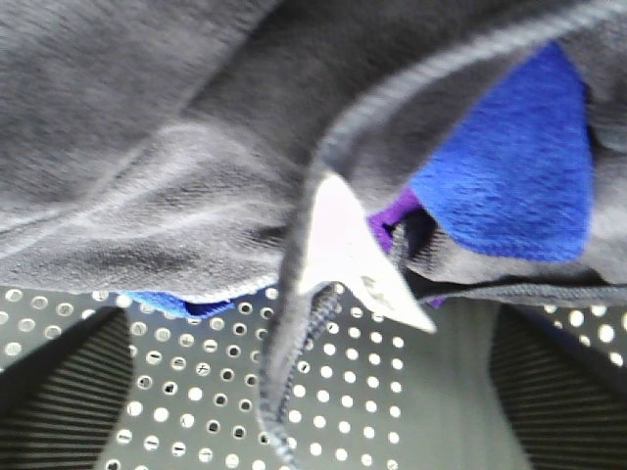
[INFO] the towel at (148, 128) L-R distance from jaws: 3.8 cm left
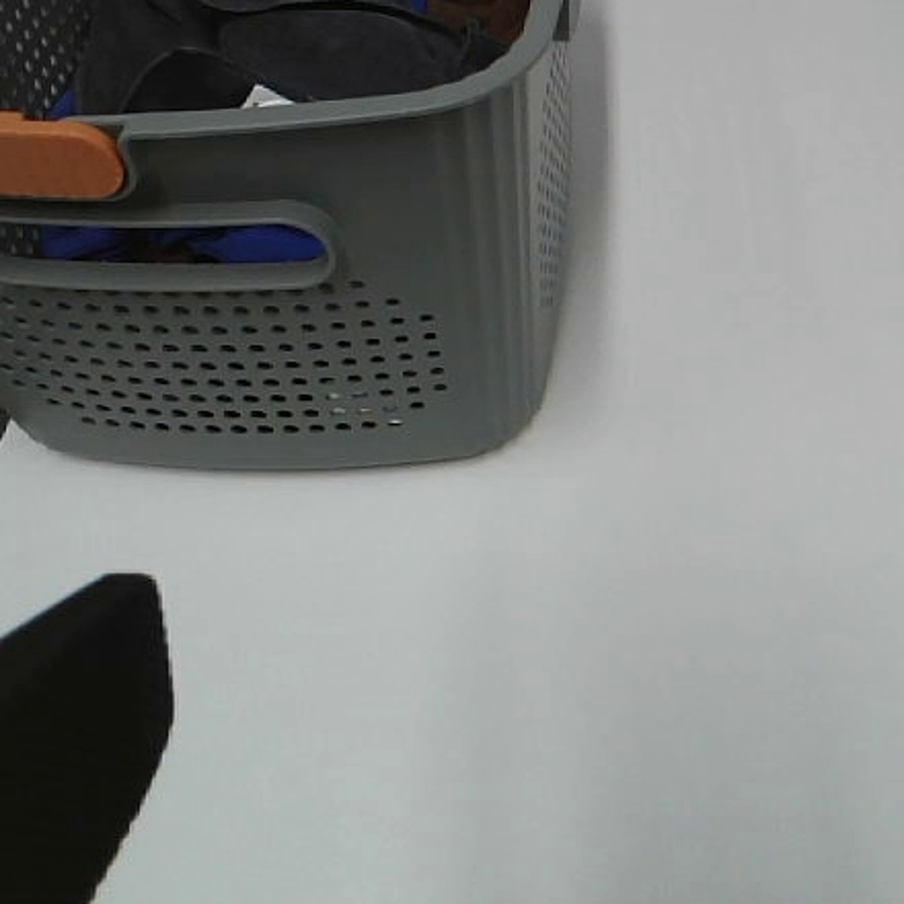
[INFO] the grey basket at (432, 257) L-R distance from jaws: 4.3 cm left
